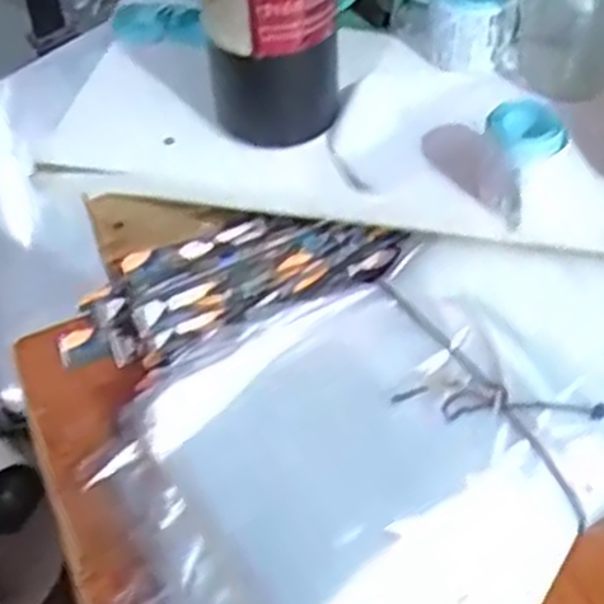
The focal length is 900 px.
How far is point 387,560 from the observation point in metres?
0.472

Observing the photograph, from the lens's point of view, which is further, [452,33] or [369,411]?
[452,33]

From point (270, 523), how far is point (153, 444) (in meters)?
0.077

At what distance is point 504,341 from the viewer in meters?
0.527

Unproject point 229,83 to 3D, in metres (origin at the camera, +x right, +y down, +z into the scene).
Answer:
(-0.045, -0.135, 0.556)

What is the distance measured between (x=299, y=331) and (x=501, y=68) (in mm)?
246

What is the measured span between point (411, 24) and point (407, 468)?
1.139 feet

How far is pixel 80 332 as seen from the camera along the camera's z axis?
0.632 meters

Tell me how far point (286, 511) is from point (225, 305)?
15.7 centimetres

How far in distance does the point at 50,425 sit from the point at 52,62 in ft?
2.162

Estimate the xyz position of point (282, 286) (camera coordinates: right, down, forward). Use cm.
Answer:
(-1.2, -1.0, 60.0)

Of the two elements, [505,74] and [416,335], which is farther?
[505,74]

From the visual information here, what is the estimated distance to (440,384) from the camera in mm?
516

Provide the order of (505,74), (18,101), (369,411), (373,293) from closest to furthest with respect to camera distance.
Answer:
(369,411)
(373,293)
(505,74)
(18,101)

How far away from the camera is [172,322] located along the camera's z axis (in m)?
0.590

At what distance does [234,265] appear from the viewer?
60.0 centimetres

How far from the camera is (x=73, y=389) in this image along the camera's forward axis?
2.030ft

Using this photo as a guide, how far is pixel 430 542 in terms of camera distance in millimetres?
473

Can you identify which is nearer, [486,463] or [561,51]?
[486,463]

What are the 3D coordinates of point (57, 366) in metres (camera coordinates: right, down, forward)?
(-0.161, 0.042, 0.627)

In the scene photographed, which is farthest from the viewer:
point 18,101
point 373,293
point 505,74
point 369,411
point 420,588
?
point 18,101

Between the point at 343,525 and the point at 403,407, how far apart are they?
0.234ft

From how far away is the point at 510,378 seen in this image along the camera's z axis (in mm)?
509
